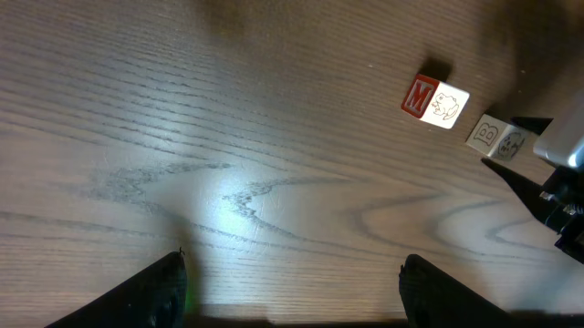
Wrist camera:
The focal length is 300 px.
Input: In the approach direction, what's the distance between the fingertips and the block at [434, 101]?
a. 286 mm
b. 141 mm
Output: b. 141 mm
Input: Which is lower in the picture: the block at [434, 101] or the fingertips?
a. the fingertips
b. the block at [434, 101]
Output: a. the fingertips
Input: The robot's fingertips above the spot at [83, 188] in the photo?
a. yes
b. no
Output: b. no
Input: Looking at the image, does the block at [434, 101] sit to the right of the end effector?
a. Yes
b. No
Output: a. Yes
